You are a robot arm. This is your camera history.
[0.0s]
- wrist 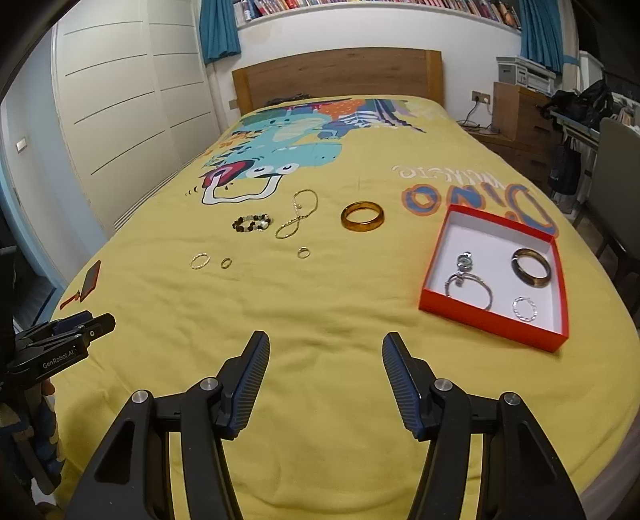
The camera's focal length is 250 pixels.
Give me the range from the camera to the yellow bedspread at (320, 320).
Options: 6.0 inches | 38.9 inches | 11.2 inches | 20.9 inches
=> 11.2 inches
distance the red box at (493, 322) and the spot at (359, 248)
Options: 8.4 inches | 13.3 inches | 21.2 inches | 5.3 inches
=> 8.4 inches
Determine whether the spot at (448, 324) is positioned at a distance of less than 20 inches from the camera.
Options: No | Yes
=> Yes
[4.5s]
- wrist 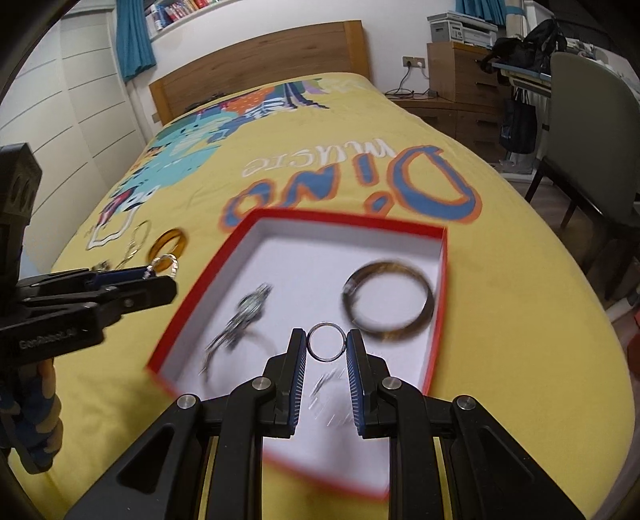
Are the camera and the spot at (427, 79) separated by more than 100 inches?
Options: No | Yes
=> No
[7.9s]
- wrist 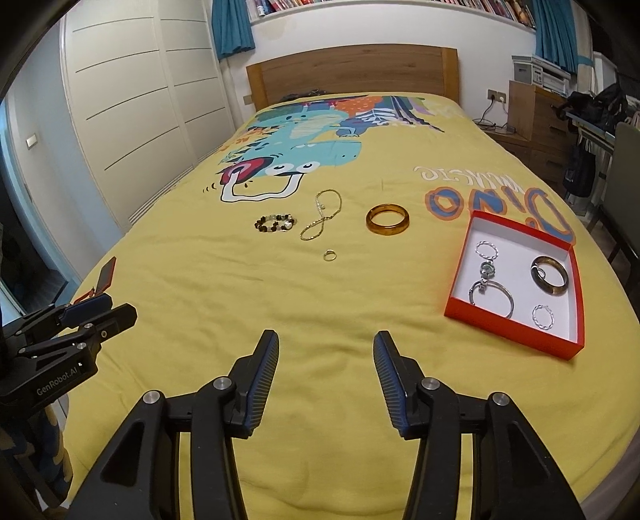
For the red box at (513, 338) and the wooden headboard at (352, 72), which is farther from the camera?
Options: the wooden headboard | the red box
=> the wooden headboard
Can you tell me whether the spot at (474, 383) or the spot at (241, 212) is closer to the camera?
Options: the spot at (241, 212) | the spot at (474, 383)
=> the spot at (474, 383)
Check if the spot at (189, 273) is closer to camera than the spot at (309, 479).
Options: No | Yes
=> No
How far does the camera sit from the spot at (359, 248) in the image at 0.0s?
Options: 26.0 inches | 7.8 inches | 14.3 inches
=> 14.3 inches
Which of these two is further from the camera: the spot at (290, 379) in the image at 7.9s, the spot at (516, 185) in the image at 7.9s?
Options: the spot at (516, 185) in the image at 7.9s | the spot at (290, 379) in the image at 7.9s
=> the spot at (516, 185) in the image at 7.9s
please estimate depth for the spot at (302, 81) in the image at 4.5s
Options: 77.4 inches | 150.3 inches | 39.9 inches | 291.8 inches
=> 39.9 inches
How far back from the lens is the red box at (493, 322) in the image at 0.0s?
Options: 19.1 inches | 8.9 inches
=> 8.9 inches
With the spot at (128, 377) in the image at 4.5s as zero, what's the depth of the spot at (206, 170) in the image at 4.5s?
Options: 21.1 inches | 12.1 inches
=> 12.1 inches
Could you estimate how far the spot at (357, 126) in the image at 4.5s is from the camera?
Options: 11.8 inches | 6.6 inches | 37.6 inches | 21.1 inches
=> 21.1 inches
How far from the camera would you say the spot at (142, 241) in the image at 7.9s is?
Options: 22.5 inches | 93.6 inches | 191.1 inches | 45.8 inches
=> 22.5 inches
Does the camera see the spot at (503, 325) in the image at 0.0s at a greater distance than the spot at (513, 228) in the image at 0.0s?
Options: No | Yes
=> No
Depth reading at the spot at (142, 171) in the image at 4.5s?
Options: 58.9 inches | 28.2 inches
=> 28.2 inches
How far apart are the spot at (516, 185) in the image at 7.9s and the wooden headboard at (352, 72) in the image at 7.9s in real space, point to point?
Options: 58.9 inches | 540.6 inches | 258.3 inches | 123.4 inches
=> 58.9 inches
